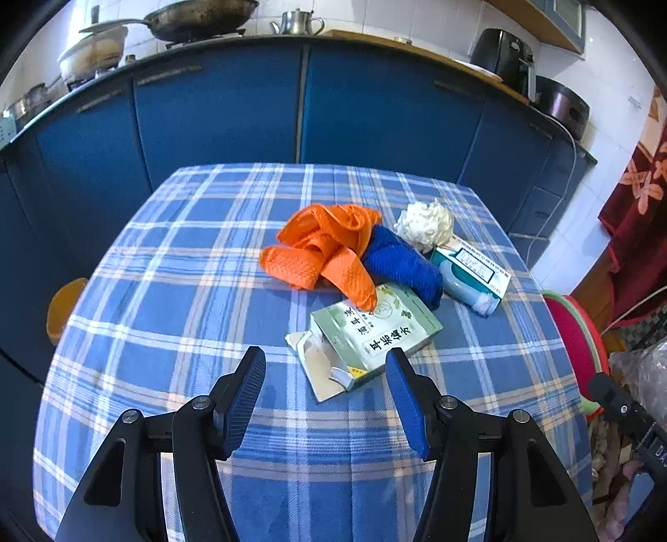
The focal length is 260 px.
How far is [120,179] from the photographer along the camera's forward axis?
44.8 centimetres

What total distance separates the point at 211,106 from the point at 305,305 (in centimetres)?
48.7

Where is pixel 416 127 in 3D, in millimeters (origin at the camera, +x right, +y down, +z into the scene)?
(213, -378, 510)

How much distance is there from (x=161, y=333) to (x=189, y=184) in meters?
0.26

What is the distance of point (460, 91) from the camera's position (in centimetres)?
42.6

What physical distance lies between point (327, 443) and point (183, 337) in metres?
0.13

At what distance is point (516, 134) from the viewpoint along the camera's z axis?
0.52m

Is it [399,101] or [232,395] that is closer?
[232,395]

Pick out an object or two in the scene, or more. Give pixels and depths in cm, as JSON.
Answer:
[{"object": "blue bag", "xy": [400, 267], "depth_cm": 18.7}, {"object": "crumpled tissue", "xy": [425, 225], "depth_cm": 23.5}, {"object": "green carton", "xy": [371, 333], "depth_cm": 16.7}, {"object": "orange bag", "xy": [325, 246], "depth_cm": 18.2}, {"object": "teal box", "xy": [471, 267], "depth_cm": 23.6}, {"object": "desk", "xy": [167, 292], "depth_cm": 20.2}]

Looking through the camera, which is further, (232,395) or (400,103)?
(400,103)

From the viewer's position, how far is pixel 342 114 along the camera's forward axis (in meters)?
0.47

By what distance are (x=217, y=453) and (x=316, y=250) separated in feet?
0.49

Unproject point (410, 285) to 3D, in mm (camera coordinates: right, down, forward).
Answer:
(63, 0, 190)

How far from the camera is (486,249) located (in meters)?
0.29

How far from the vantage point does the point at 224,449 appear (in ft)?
0.20

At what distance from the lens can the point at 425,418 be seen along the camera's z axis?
6.9 centimetres

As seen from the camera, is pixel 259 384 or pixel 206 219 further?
pixel 206 219

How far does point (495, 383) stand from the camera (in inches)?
6.85
